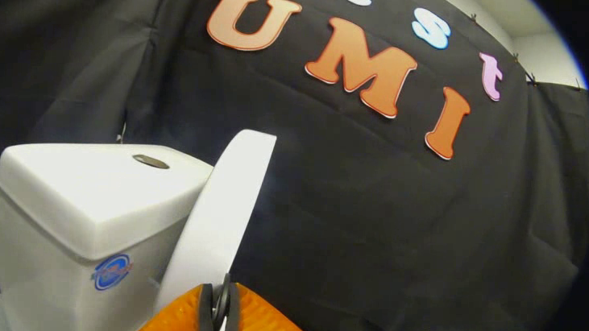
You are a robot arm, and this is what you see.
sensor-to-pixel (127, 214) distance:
0.16 m
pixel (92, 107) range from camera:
0.82 m
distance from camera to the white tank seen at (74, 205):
0.12 m
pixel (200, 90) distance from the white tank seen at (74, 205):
1.05 m
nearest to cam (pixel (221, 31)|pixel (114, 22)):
pixel (114, 22)
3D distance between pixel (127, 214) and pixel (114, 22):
1.08 m
